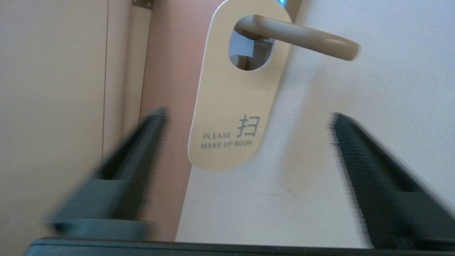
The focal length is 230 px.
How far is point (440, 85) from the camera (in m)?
0.173
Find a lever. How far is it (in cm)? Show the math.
Location: (302, 37)
Edge pixels: (236, 23), (358, 50)
Span in the image = sqrt((358 - 236)^2 + (50 - 23)^2) = 125 px
Physical span ≈ 10.4 cm
Distance = focal length * physical span / span in the image = 230 * 10.4 / 125 = 19.1 cm
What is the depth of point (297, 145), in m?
0.264
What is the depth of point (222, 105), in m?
0.227
